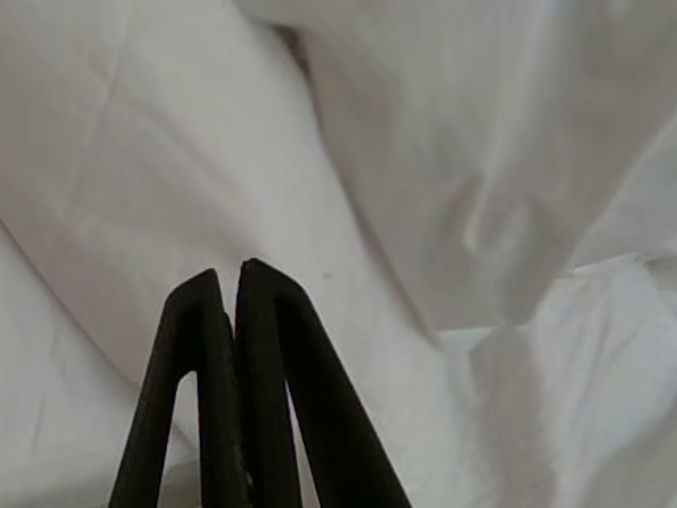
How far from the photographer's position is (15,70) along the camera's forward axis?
0.271 metres

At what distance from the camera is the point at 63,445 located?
1.071ft

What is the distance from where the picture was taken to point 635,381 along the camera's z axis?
506mm

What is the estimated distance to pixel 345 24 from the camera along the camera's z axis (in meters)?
0.325

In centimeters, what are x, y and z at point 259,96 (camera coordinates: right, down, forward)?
(-3.1, -5.9, 32.9)

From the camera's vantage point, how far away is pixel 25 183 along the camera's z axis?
0.943 feet

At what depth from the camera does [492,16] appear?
0.330 metres

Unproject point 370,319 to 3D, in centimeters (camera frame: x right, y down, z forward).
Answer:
(1.2, 2.9, 37.9)

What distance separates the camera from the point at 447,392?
0.461 m

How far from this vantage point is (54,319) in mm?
319

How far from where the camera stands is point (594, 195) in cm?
34.6

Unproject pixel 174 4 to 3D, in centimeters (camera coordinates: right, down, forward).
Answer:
(-5.9, -8.7, 30.3)

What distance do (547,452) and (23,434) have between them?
0.279 metres

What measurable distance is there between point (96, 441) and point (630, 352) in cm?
29.9

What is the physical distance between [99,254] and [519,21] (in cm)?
17.3

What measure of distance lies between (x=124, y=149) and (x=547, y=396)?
10.79 inches

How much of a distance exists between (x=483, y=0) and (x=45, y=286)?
190 mm

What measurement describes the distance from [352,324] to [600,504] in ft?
0.768
